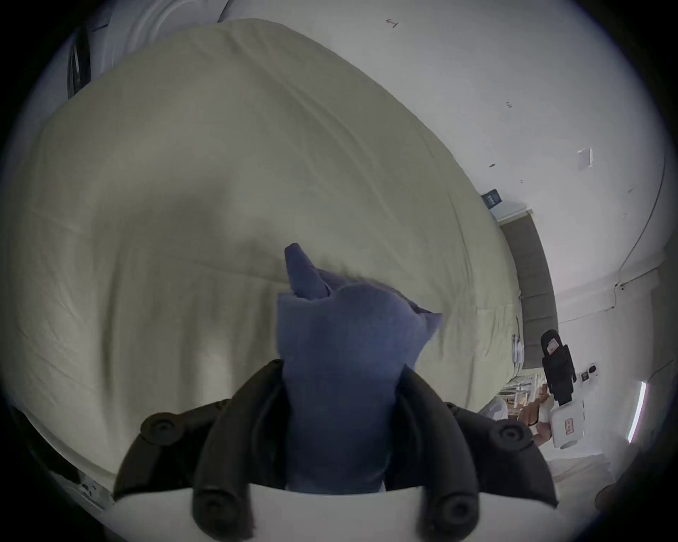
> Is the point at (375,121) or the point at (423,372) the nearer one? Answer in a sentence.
Comparing how far the point at (375,121) and the point at (423,372) are from the camera, the nearer is the point at (423,372).
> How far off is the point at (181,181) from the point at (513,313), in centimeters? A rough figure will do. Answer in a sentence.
Measured in 3D, the distance from the point at (513,313) to the point at (181,181) is 133cm.
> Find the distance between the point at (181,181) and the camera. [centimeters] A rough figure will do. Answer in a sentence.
From the lens, the point at (181,181) is about 12cm away.
